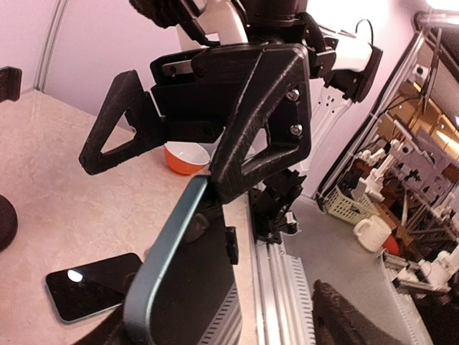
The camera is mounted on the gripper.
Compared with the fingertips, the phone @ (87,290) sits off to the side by 7.1 inches left.
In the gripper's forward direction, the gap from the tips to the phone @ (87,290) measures 4.2 inches.
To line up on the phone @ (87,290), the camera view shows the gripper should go down.
